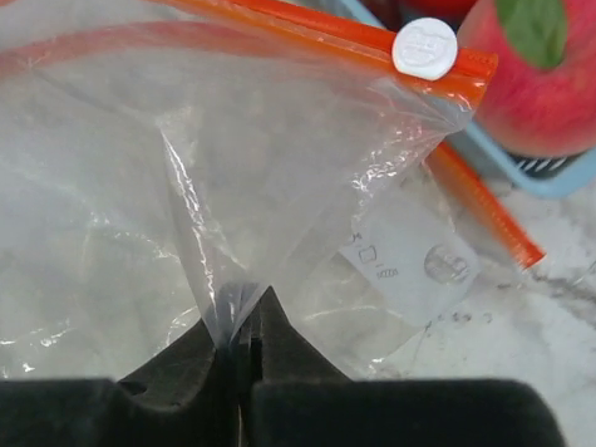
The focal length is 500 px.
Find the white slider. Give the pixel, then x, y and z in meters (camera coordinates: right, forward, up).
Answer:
(424, 48), at (0.033, 0.131, 0.046)

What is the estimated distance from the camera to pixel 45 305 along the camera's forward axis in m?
0.25

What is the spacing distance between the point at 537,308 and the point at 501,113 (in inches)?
6.15

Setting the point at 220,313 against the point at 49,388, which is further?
the point at 220,313

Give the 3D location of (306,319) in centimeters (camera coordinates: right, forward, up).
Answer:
(0.5, 32.6, -6.3)

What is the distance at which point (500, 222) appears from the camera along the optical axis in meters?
0.28

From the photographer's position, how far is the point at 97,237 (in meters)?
0.24

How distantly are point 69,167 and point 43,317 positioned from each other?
0.09 meters

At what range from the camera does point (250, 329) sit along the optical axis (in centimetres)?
10.2

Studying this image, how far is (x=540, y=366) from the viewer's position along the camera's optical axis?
12.57 inches

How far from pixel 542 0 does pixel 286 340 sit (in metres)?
0.18

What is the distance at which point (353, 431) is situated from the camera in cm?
3.3

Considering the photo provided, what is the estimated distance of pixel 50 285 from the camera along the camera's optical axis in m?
0.25

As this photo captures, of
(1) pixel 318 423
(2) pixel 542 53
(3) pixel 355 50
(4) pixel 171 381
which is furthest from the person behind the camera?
(2) pixel 542 53

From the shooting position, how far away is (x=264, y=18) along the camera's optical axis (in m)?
0.14

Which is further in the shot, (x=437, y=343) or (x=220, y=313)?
(x=437, y=343)

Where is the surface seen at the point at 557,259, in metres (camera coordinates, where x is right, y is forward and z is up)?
(0.161, 0.315, -0.022)

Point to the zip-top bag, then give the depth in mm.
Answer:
(90, 165), 219 mm

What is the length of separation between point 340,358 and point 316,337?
0.02m
